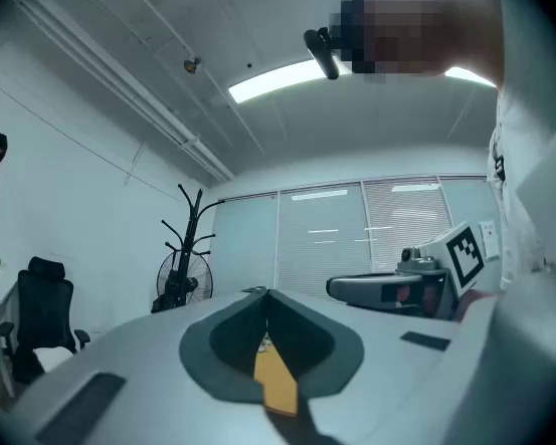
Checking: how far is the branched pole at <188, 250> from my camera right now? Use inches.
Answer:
29.0 in
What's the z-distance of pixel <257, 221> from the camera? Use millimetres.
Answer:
2080 mm
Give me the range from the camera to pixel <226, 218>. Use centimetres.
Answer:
227.7 cm
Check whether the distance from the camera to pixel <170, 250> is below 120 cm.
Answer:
no
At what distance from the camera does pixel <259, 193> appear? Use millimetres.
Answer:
2211 mm
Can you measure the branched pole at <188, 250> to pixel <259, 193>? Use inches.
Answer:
63.1 in
